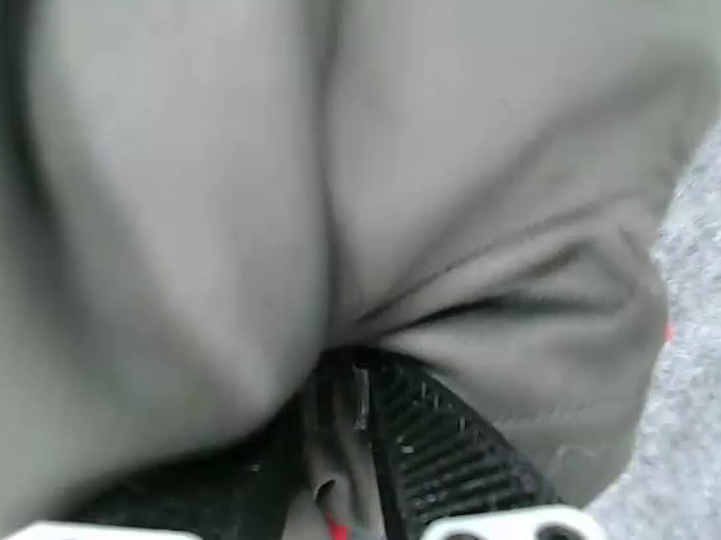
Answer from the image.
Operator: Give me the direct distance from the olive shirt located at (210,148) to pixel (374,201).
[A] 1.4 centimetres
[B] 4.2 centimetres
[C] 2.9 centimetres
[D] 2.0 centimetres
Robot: [B] 4.2 centimetres
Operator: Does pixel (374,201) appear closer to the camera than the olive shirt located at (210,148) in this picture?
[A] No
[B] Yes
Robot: [A] No
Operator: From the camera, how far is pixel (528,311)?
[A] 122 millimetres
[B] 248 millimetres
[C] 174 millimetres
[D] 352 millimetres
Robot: [C] 174 millimetres
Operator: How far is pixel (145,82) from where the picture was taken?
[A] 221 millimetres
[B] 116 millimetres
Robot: [B] 116 millimetres
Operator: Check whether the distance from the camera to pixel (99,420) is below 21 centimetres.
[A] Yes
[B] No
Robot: [A] Yes
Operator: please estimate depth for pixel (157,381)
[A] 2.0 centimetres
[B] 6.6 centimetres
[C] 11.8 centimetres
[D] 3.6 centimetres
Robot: [C] 11.8 centimetres
